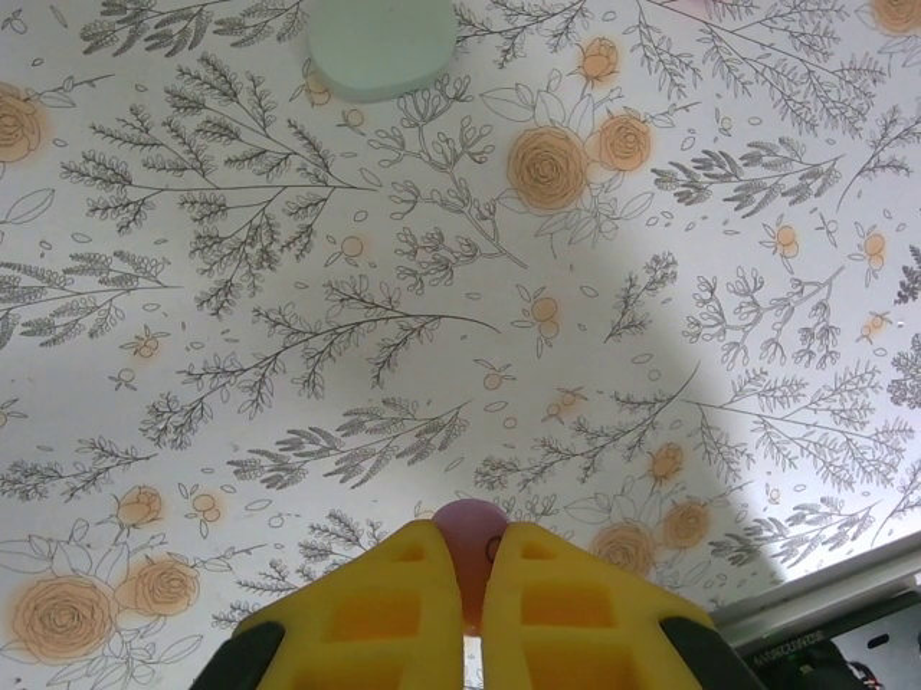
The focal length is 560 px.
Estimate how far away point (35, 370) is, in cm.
22.6
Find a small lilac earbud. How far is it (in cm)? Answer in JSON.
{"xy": [471, 526], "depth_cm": 8.8}
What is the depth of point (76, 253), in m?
0.224
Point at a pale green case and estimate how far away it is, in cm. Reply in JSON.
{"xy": [382, 40], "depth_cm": 21.7}
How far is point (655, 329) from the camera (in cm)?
28.4
